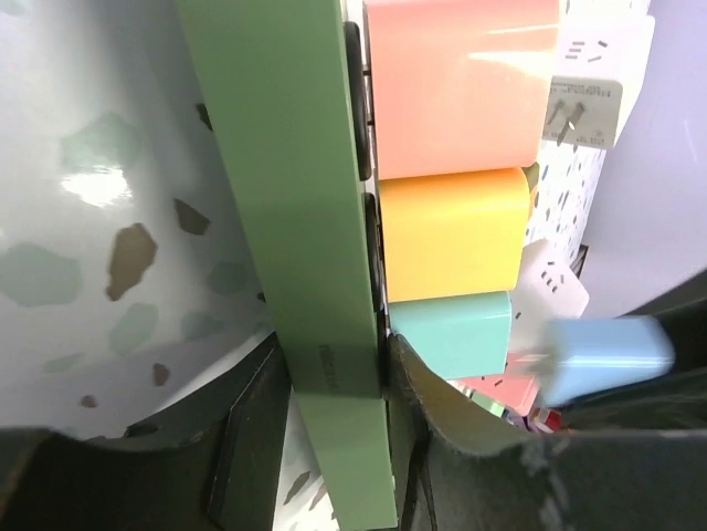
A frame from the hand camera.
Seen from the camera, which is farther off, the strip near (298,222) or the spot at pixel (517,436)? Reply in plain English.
The strip near (298,222) is farther.
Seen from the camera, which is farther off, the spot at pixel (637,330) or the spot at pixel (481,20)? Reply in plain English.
The spot at pixel (637,330) is farther.
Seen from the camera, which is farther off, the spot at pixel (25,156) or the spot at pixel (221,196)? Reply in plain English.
The spot at pixel (221,196) is farther.
